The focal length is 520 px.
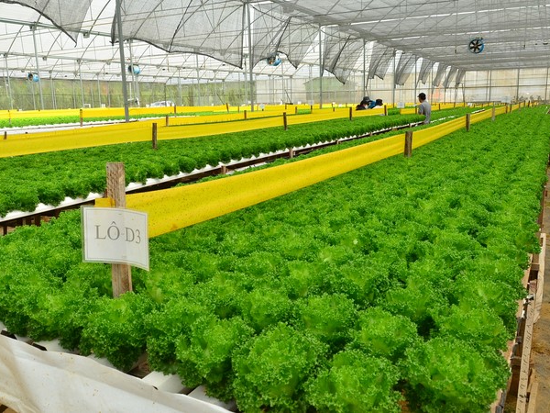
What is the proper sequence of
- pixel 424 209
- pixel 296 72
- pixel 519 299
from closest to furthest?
pixel 519 299 → pixel 424 209 → pixel 296 72

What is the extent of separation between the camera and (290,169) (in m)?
6.47

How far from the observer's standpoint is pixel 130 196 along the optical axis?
3820mm

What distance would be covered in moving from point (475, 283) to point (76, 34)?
26.3 metres

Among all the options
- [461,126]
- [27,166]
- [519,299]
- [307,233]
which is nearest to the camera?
[519,299]

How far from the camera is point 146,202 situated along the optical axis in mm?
3909

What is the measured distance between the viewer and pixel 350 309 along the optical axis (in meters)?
2.85

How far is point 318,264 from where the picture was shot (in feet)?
11.7

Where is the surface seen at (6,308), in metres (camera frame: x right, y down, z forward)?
(-1.57, 0.60, 3.03)

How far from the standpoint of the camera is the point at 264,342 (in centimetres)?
241

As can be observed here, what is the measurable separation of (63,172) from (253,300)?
546 centimetres

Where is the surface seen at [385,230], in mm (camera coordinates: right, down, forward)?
(981, 216, 4621)

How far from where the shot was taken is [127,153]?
10.0 metres

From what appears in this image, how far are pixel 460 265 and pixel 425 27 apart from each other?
3318 cm

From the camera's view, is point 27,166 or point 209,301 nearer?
point 209,301

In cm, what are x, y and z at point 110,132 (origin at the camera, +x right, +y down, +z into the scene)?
(-347, -156, 1096)

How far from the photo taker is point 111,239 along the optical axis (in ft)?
9.12

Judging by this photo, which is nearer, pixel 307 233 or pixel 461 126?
pixel 307 233

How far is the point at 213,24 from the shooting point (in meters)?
25.2

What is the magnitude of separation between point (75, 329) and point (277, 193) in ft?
12.0

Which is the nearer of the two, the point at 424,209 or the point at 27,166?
the point at 424,209

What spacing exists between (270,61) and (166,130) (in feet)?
53.5

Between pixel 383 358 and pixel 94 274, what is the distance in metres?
2.02
